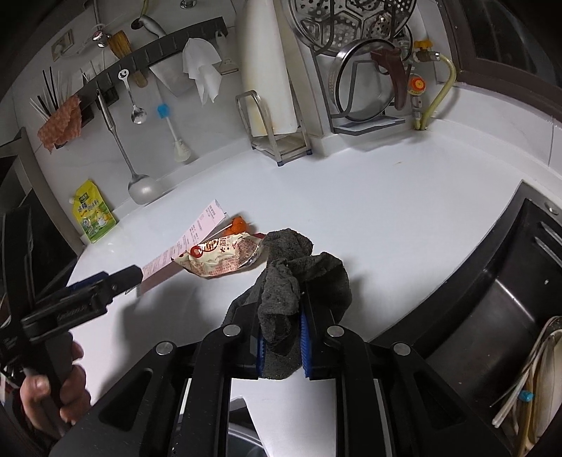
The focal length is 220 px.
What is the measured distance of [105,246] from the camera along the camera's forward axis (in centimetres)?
43.9

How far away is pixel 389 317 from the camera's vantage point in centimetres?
15.1

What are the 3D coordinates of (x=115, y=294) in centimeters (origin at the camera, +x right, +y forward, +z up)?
(-13.8, 13.6, -4.5)

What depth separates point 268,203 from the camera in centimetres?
32.9

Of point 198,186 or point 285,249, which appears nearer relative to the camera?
point 285,249

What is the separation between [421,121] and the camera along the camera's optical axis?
0.403 meters

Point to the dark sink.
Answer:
[492,299]

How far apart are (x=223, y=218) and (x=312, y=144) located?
0.279 m

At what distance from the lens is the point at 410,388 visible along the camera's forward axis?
0.045m

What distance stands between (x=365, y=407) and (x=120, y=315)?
32.3cm

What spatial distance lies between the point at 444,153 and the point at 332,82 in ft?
0.847

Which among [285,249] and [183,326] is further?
[183,326]

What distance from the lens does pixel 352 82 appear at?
0.875ft

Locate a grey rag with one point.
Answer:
[299,274]

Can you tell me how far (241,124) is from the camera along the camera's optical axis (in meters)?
0.555

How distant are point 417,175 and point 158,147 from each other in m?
0.620

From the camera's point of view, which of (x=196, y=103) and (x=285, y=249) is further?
(x=196, y=103)

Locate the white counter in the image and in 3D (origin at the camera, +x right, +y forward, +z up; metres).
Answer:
(369,196), at (0.119, 0.274, 0.059)

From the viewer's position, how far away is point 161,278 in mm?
267

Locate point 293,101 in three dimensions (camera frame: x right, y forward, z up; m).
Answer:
(0.019, 0.296, 0.222)
